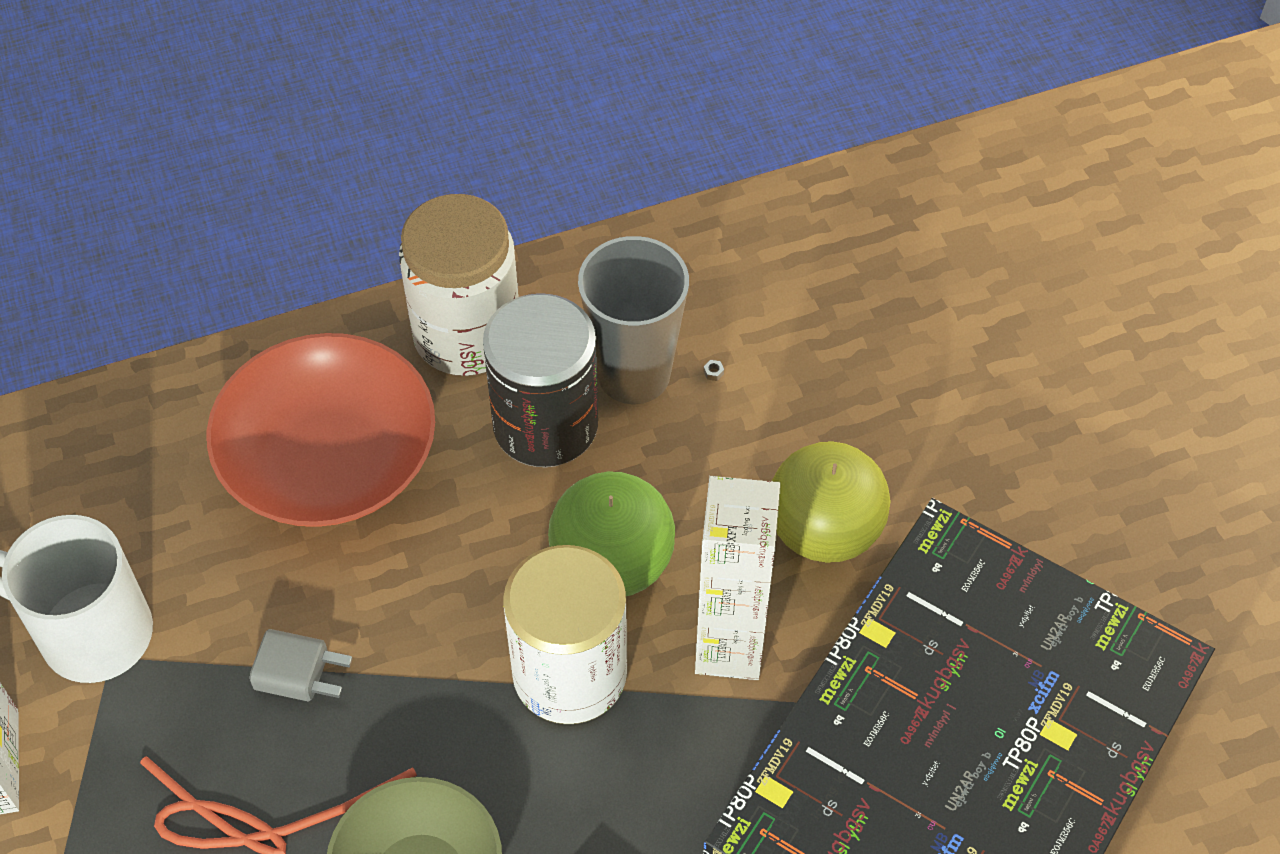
The nut at <715, 366> has a depth from the camera of 1.4 m.
The can at <567, 633> appears at a camera distance of 1.2 m.
The charger at <294, 666> has a depth from the camera of 1.2 m.
From where the picture was taken, the point at <175, 127> is about 2.4 m away.
From the lens, the point at <634, 391> is about 1.4 m away.
The vector from the can at <567, 633> to the charger at <294, 666> has a length of 0.2 m.
The point at <13, 738> has a depth from the camera of 1.2 m.
The straight-line distance between the point at <1128, 241> and the nut at <715, 366> is 0.3 m.
